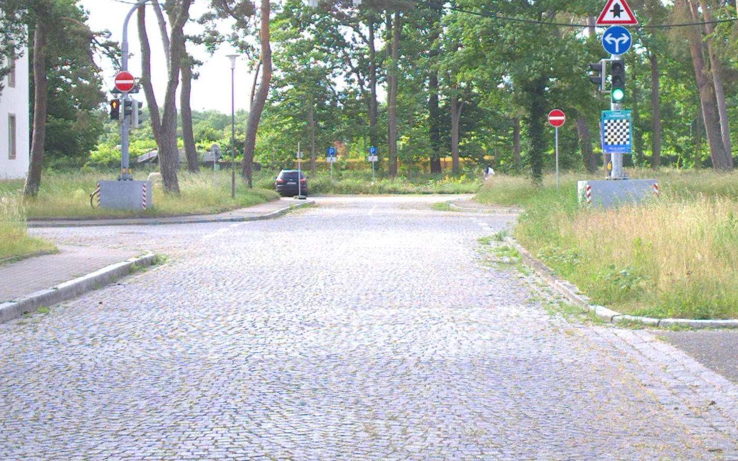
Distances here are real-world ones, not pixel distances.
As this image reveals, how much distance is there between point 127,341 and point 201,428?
18.7ft

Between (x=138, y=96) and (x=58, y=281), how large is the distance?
35.0 metres

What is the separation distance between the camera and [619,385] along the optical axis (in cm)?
1247

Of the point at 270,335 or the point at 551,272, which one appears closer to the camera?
the point at 270,335

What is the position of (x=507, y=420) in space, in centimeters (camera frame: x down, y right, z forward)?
(111, 81, 1065)

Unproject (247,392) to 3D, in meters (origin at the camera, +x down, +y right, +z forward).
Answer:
(1.05, -0.80, 11.90)

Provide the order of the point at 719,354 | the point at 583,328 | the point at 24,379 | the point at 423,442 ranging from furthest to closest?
the point at 583,328 > the point at 719,354 > the point at 24,379 > the point at 423,442

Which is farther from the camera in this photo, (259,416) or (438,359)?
(438,359)

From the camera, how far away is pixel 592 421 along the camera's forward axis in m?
10.7

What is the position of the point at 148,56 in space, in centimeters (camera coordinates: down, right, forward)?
(-554, -709, 5818)

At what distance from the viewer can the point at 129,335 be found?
1628 centimetres

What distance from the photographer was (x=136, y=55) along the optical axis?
58.0m

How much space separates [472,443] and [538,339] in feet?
18.9

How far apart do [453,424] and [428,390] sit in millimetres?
1543

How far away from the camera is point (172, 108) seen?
60.4 metres

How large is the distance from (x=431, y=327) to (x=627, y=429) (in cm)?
594

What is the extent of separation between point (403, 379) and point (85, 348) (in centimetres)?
370

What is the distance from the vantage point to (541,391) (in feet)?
40.1

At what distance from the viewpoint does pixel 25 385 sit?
41.4 feet

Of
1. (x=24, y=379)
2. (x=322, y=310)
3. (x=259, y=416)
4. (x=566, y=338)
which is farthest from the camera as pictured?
(x=322, y=310)

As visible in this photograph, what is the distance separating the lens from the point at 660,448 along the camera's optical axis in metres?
9.81

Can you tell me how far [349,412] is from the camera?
10.9 meters
